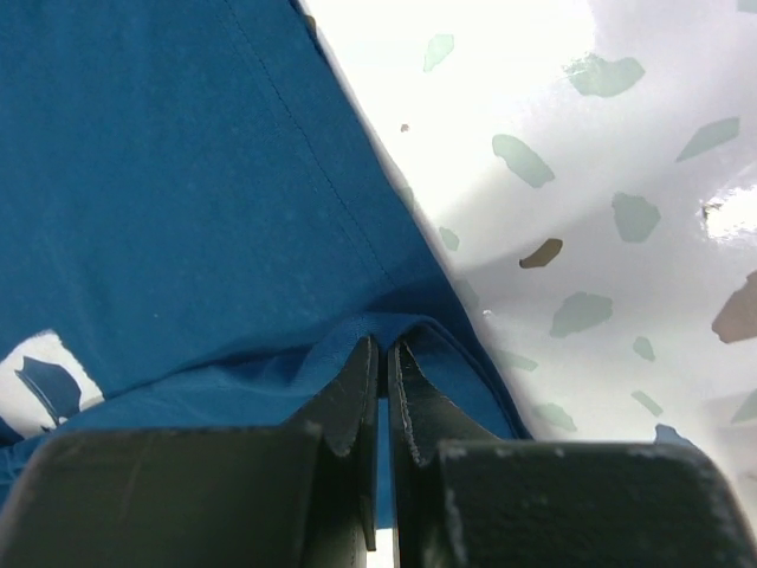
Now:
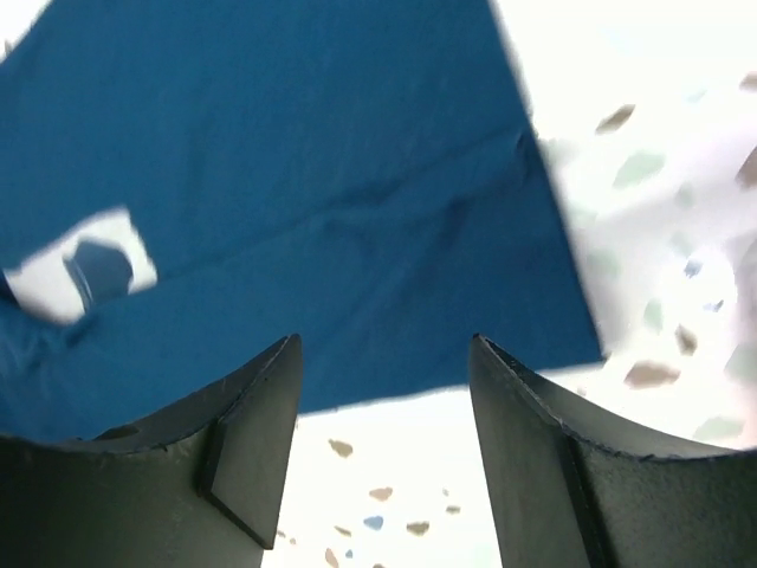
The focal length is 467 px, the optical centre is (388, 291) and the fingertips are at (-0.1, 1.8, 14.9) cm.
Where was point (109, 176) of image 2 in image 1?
[26, 300]
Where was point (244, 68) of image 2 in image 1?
[111, 193]
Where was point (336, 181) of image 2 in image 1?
[239, 314]
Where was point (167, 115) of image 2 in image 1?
[55, 242]
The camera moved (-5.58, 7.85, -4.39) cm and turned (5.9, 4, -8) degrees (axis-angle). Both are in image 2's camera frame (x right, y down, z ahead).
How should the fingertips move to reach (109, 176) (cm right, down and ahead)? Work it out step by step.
Match in image 1: (26, 300)
Lens distortion: small
Corrected for the turn = (26, 300) rotated by (-5.9, -4, 8) degrees = (-31, 294)
Shift in x = -31 − 109 = -140 px
Pixels from centre = -31 − 388 = -419 px
Depth = (focal length × move right − pixels from centre × move ahead) ÷ shift = (467 × (-5.58) − (-419) × (-4.39)) ÷ (-140) = (-2605.86 − 1839.41) ÷ (-140) = -4445.27 ÷ (-140) = 31.8 cm
Right of the camera ≈ -19.2 cm
Down from the camera ≈ -7.9 cm
From the fingertips = (right, down, depth) − fingertips = (-19.2, -7.9, 31.8) − (-0.1, 1.8, 14.9) = (-19.1, -9.7, 16.9) cm
Would the fingertips close on that exact spot? no
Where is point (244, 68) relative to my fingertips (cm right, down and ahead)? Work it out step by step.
Match in image 1: (111, 193)
Lens distortion: small
Corrected for the turn = (111, 193) rotated by (-5.9, -4, 8) degrees = (85, 199)
Shift in x = 85 − 244 = -159 px
Pixels from centre = 85 − 388 = -303 px
Depth = (focal length × move right − pixels from centre × move ahead) ÷ shift = (467 × (-5.58) − (-303) × (-4.39)) ÷ (-159) = (-2605.86 − 1330.17) ÷ (-159) = -3936.03 ÷ (-159) = 24.8 cm
Right of the camera ≈ -7.7 cm
Down from the camera ≈ -12.0 cm
From the fingertips = (right, down, depth) − fingertips = (-7.7, -12.0, 24.8) − (-0.1, 1.8, 14.9) = (-7.6, -13.8, 9.9) cm
Would the fingertips close on that exact spot? no
